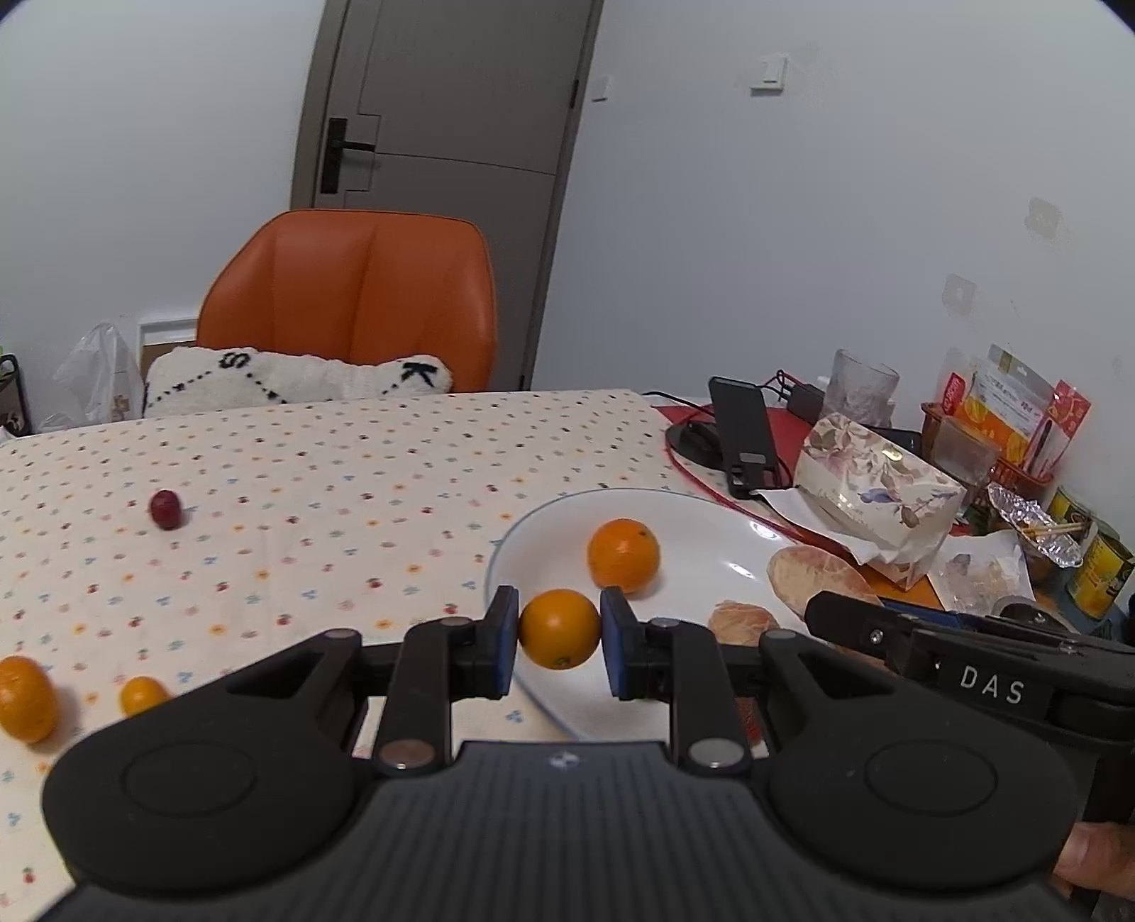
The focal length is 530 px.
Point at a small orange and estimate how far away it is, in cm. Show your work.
Pixel: (624, 555)
Edge pixels: (587, 556), (660, 556)
Span in the image = 660 - 587 = 73 px
Real span ~ 3.9 cm
Depth = focal length * real span / span in the image = 530 * 3.9 / 73 = 28.3 cm
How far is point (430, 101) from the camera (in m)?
1.248
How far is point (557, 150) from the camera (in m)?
1.502
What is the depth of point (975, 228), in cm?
55.3
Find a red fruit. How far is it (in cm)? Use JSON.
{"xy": [163, 503], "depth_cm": 25.7}
